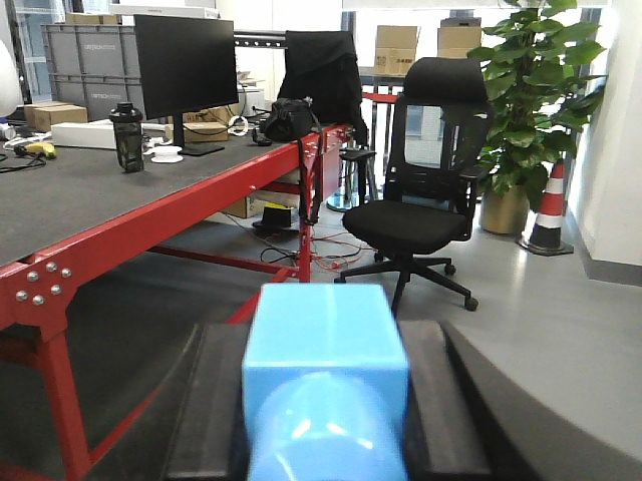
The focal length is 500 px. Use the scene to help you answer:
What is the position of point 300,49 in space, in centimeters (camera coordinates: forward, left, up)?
(221.7, 8.0, 78.4)

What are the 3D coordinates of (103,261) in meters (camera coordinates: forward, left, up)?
(1.081, 0.462, -0.076)

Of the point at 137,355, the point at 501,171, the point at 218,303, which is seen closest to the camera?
the point at 137,355

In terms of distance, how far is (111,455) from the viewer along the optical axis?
7.6 cm

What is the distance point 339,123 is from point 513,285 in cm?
114.0

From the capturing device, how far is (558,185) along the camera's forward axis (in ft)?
8.746

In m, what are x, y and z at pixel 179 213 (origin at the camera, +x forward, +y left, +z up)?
(1.312, 0.366, 0.031)

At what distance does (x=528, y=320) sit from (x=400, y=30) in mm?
1743

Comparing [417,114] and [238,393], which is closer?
[238,393]

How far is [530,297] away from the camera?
7.510 feet

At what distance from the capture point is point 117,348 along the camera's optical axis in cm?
189.5

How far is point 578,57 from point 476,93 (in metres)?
0.807

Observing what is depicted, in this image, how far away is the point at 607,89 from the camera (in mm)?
2506

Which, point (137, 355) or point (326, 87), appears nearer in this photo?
point (137, 355)

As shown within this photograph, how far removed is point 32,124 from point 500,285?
2141 mm

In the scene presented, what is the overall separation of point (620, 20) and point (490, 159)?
0.888 metres

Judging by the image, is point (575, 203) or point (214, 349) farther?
point (575, 203)

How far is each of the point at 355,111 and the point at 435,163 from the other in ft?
1.492

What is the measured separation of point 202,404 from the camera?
85 mm

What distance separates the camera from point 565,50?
254.5 centimetres

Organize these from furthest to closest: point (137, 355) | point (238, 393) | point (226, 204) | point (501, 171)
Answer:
point (501, 171) → point (137, 355) → point (226, 204) → point (238, 393)

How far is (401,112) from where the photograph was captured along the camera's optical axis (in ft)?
7.605

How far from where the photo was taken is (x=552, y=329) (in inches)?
80.49
